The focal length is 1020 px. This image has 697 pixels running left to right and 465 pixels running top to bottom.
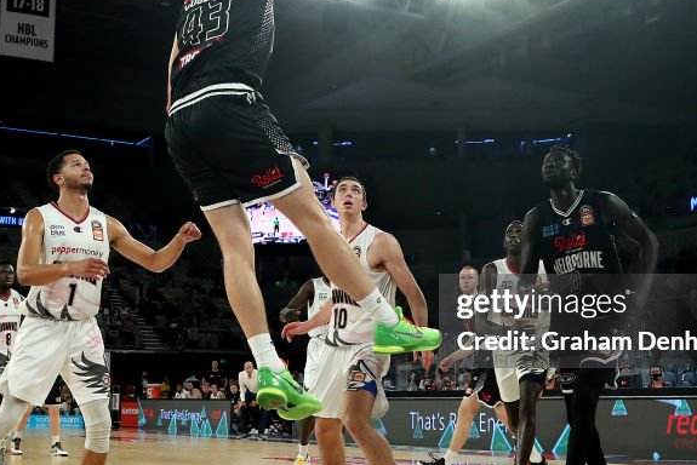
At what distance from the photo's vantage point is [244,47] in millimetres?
4334

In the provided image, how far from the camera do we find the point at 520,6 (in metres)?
19.9

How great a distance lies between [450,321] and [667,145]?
397 inches

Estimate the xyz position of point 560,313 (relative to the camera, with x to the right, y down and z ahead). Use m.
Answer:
(2.40, 0.91, 11.69)

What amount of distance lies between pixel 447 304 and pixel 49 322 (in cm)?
2219

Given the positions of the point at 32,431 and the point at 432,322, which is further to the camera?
the point at 432,322

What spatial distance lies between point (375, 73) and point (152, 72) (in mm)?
10200

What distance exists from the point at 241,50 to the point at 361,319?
8.02ft

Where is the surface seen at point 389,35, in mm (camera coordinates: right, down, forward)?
(959, -4591, 23643)

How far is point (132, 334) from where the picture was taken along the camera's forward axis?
31.2 m

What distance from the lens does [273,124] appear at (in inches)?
167

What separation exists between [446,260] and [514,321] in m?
25.0

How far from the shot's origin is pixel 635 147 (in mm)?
30734

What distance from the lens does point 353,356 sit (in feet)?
20.9

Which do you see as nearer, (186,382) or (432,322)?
(186,382)

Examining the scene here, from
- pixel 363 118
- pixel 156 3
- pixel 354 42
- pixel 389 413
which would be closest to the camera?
pixel 389 413

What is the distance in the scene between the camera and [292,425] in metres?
20.4

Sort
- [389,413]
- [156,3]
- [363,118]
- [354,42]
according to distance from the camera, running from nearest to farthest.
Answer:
[389,413] < [156,3] < [354,42] < [363,118]

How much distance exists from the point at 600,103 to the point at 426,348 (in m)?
25.7

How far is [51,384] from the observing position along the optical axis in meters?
5.65

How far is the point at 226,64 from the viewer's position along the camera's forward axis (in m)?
4.30

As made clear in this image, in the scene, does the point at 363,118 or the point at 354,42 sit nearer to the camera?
the point at 354,42

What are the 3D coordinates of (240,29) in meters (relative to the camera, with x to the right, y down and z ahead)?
(-0.46, -0.87, 4.35)
